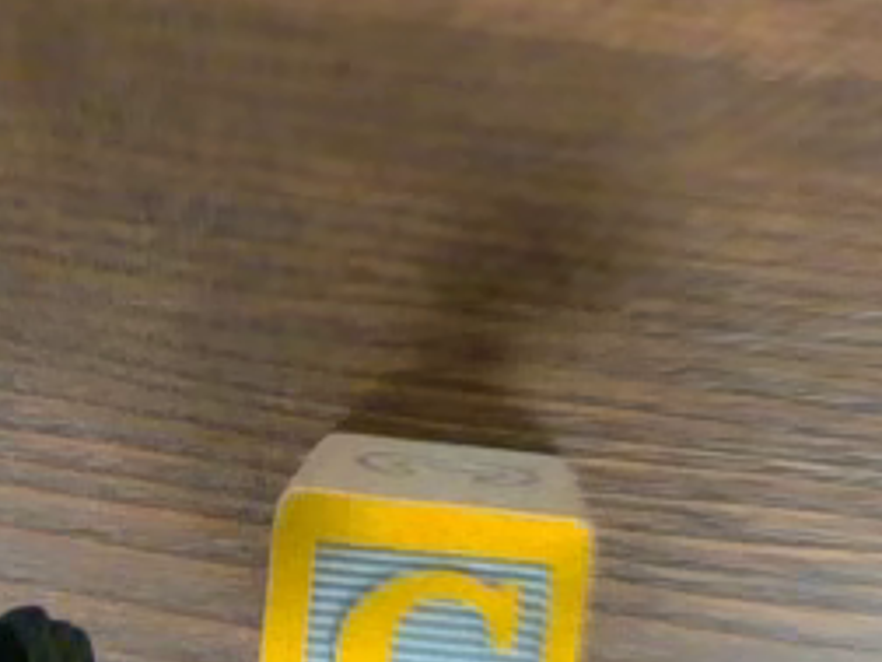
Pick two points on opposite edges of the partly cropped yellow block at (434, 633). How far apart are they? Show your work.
True span ≈ 2.9 cm
Opposite edges: (268, 615), (578, 649)
Apparent span = √((578 - 268)² + (649 - 615)²) = 312 px
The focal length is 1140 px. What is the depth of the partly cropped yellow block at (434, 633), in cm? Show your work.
Depth = focal length × true span / apparent span = 1140 × 2.9 / 312 = 10.6 cm
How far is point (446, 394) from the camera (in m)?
0.139
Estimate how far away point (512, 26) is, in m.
0.138
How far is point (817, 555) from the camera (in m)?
0.138
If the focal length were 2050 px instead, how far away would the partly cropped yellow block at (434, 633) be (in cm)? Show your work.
Depth = focal length × true span / apparent span = 2050 × 2.9 / 312 = 19.1 cm
